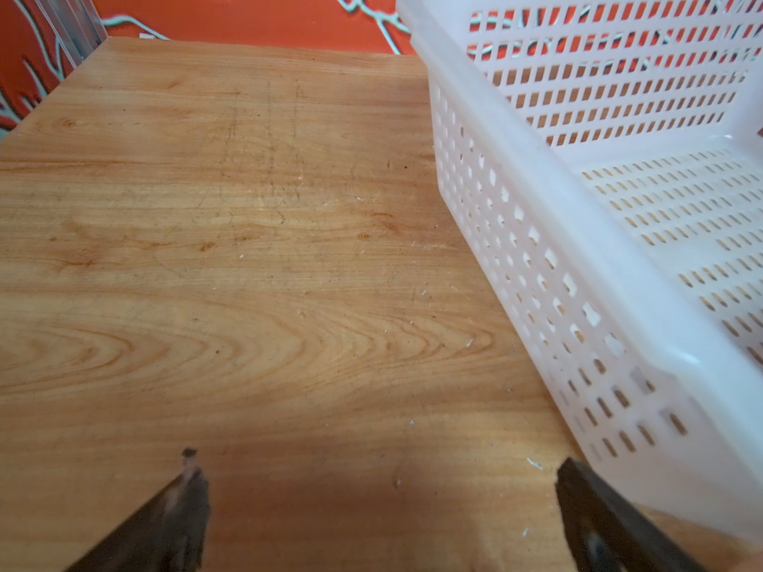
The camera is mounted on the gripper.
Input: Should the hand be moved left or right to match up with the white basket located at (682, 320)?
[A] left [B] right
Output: [B]
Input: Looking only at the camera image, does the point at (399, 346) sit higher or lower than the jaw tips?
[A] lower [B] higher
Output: [B]
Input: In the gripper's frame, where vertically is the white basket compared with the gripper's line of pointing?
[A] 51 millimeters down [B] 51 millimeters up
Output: [B]
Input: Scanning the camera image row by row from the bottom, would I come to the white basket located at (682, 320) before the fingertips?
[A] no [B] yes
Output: [A]
